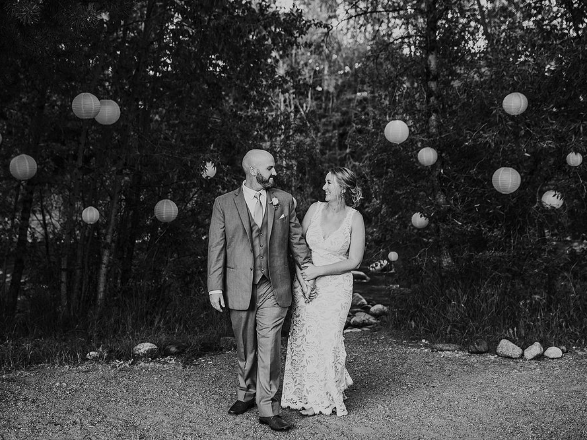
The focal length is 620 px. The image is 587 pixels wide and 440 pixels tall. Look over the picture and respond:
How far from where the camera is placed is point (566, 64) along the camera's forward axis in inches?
248

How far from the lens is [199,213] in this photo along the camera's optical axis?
23.4 feet

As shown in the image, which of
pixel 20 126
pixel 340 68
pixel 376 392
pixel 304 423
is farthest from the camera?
pixel 340 68

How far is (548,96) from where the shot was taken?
658 centimetres

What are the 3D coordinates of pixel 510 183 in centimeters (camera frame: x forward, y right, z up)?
(590, 206, 35)

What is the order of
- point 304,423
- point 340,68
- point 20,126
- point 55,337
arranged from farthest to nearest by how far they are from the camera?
point 340,68, point 20,126, point 55,337, point 304,423

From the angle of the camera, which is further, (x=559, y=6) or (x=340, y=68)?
(x=340, y=68)

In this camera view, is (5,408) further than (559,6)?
No

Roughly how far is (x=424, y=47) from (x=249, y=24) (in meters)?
2.25

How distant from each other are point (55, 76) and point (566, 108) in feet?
16.8

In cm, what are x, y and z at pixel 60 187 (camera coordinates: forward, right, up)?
(722, -271, 38)

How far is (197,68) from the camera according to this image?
6.68 meters

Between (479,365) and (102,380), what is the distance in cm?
329

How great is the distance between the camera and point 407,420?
4145 millimetres

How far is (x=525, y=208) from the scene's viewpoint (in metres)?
6.97

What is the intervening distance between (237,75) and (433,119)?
2.33m

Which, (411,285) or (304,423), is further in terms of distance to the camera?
(411,285)

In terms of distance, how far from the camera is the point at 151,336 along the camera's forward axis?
609cm

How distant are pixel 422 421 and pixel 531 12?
4.70 m

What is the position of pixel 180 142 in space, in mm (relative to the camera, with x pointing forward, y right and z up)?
(6790, -1233, 851)

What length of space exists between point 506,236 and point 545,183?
28.9 inches

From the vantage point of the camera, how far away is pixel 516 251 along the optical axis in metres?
6.79

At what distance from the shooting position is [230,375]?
524 centimetres
